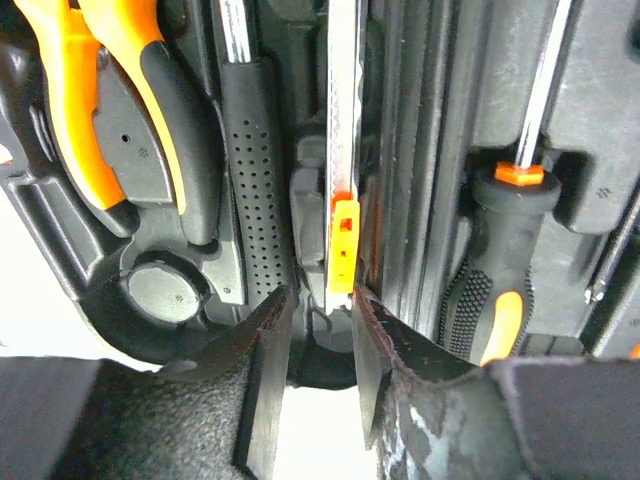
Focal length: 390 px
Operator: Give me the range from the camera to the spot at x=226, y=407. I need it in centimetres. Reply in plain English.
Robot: From the viewpoint of this photo, the spot at x=226, y=407 is 5.6 cm away.
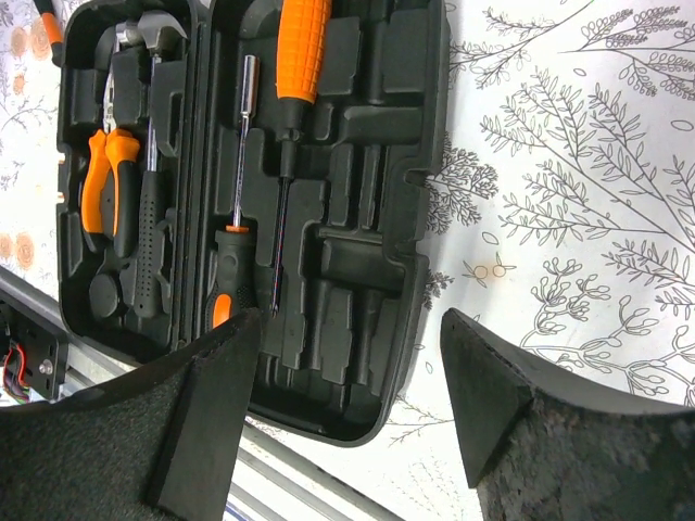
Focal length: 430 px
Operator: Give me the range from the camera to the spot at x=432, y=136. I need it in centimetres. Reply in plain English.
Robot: From the viewpoint of this photo, the spot at x=432, y=136 is 18.7 cm away.
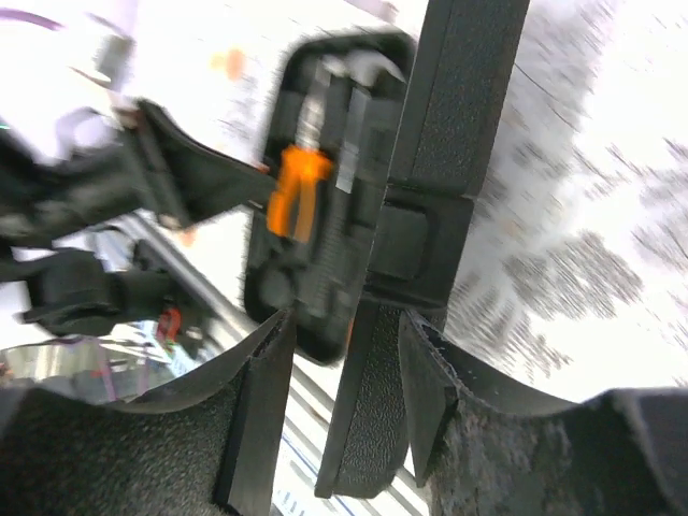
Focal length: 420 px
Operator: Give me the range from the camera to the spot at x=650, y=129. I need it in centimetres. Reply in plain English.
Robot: From the viewpoint of this photo, the spot at x=650, y=129 is 22.4 cm away.
